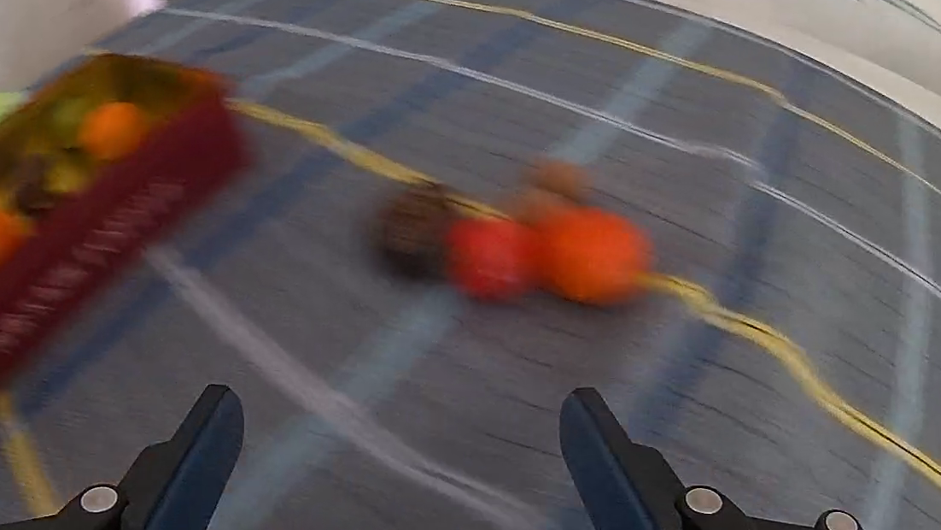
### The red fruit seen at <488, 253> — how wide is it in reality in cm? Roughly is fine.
That'd be about 3 centimetres.

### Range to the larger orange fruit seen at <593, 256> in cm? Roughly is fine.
I'd estimate 18 centimetres.

